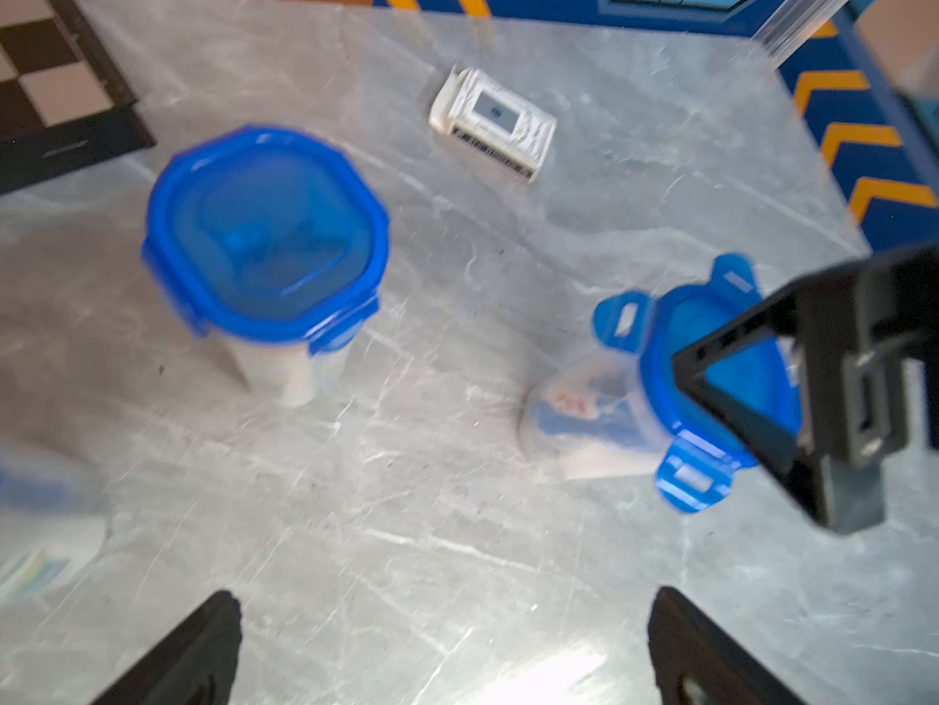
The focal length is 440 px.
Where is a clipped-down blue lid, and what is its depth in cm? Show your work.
Position in the image: (267, 230)
Edge pixels: (193, 332), (354, 167)
Apparent size = √((354 − 193)² + (332 − 167)²) = 231 px
Physical size ≈ 8.7 cm
Distance = focal length × physical size / apparent size = 440 × 8.7 / 231 = 16.6 cm
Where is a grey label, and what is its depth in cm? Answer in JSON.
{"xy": [491, 122], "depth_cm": 38.8}
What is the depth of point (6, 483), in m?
0.166
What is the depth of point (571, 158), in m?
0.432
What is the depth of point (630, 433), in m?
0.227
